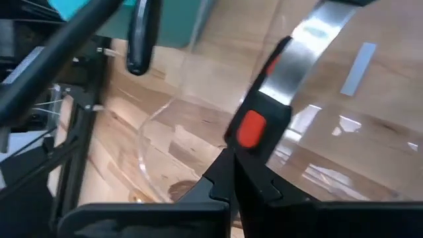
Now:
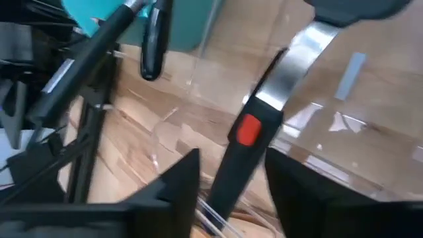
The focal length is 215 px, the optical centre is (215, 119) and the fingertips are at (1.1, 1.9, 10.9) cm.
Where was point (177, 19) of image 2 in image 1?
[168, 10]
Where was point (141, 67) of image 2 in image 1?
[128, 60]
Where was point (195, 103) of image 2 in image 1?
[188, 101]
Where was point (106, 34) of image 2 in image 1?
[85, 19]
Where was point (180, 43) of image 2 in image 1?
[170, 39]
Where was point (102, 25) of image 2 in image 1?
[81, 9]
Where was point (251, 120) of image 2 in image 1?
[254, 118]
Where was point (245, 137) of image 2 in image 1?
[247, 137]
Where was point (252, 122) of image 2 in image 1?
[256, 120]
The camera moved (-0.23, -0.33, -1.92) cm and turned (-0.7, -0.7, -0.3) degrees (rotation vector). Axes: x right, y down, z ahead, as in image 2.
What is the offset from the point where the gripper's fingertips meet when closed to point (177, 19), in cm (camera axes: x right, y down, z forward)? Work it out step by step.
Match in image 1: (168, 10)
Lens distortion: small
With the camera's turn undone = (168, 10) rotated by (0.7, 0.7, 0.3) degrees = (171, 7)
Parallax in y = 7 - 19 = -12 px
Pixels from centre = 7 - 119 = -112 px
Depth = (focal length * move down - pixels from centre * move ahead) / parallax = (215 * (-0.33) - (-112) * (-1.92)) / (-12) = (-70.95 - 215.04) / (-12) = -285.99 / (-12) = 23.8 cm
Right of the camera = (x - centre x) * depth / focal length = (177 - 215) * 23.8 / 215 = -4.2 cm
Down from the camera = (y - centre y) * depth / focal length = (19 - 119) * 23.8 / 215 = -11.1 cm
From the fingertips = (right, down, depth) - fingertips = (-4.2, -11.1, 23.8) - (1.1, 1.9, 10.9) = (-5.3, -13.0, 12.9) cm
Between the fingers? no
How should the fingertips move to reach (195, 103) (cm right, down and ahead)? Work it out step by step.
Match in image 1: (188, 101)
Lens distortion: small
With the camera's turn undone = (188, 101) rotated by (0.7, 0.7, 0.3) degrees = (191, 98)
Parallax in y = 98 - 103 = -5 px, too small to triangulate
Estimated depth ~ 29.6 cm
Right of the camera = (x - centre x) * depth / focal length = (195 - 215) * 29.6 / 215 = -2.8 cm
Down from the camera = (y - centre y) * depth / focal length = (103 - 119) * 29.6 / 215 = -2.2 cm
From the fingertips = (right, down, depth) - fingertips = (-2.8, -2.2, 29.6) - (1.1, 1.9, 10.9) = (-3.9, -4.1, 18.7) cm
Between the fingers? no
